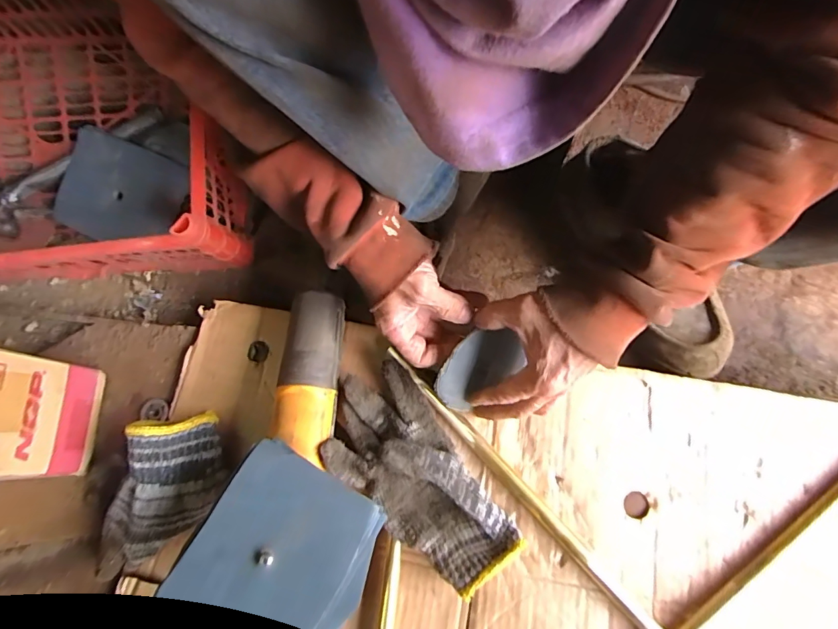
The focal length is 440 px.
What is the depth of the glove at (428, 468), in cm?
42.1
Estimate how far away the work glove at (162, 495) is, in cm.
41.1
